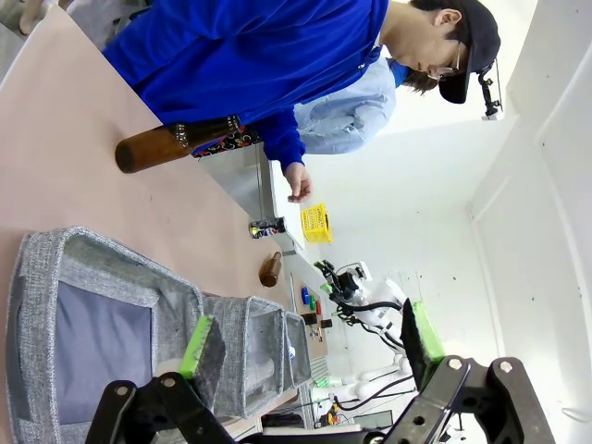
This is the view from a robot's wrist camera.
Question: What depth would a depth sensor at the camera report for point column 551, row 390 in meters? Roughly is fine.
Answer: The camera is 2.0 meters from point column 551, row 390.

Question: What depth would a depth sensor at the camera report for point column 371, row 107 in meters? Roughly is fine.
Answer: The camera is 1.2 meters from point column 371, row 107.

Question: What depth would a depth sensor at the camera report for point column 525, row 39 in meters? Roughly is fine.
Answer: The camera is 1.6 meters from point column 525, row 39.

